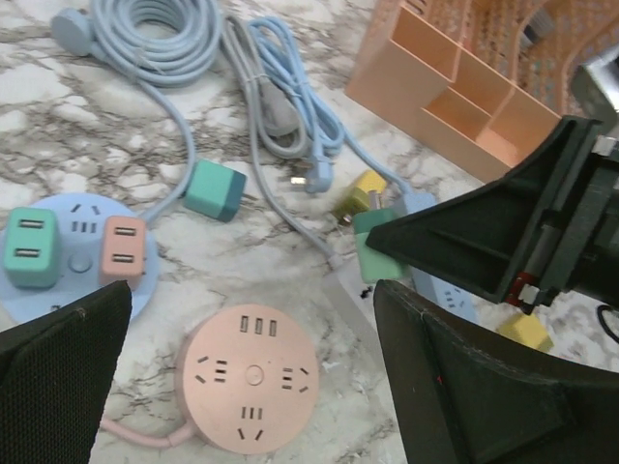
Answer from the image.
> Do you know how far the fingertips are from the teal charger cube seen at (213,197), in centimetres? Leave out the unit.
21.4
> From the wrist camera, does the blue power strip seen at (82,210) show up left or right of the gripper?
left
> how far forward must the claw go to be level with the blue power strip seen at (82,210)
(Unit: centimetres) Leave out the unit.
13.2
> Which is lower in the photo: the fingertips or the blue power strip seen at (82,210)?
the fingertips
